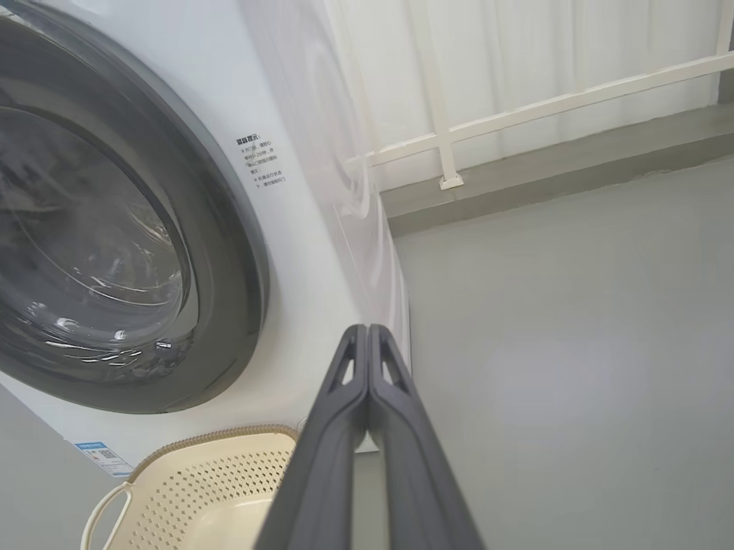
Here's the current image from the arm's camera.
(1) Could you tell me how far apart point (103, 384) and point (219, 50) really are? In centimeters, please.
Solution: Close to 42.0 cm.
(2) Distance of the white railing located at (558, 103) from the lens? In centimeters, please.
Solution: Around 99.4 cm.
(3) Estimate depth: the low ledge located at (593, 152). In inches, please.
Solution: I'd say 40.9 in.
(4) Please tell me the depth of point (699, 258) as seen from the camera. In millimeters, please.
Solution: 696 mm, roughly.
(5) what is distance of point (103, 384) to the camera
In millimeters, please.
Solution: Around 454 mm.
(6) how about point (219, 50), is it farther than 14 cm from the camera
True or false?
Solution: true
